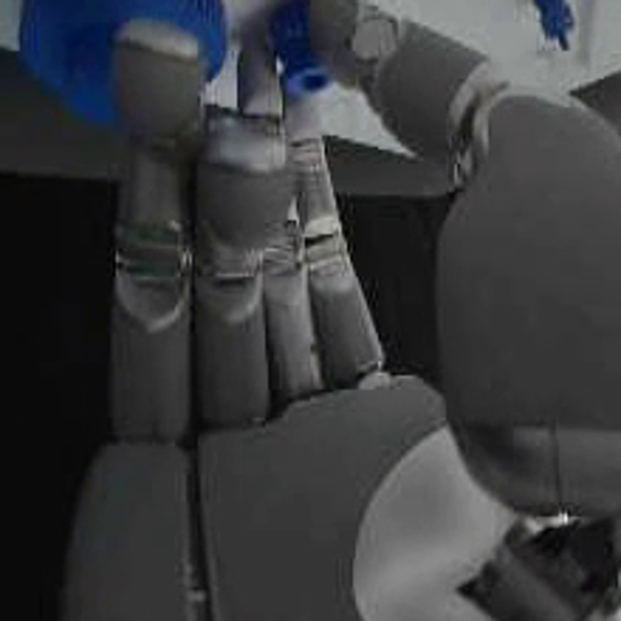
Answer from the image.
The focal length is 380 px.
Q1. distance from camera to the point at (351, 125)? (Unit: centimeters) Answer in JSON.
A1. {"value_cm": 22.3}

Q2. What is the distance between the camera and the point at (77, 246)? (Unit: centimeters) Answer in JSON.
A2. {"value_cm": 27.6}

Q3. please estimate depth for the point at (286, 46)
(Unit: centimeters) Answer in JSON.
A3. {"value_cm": 10.3}

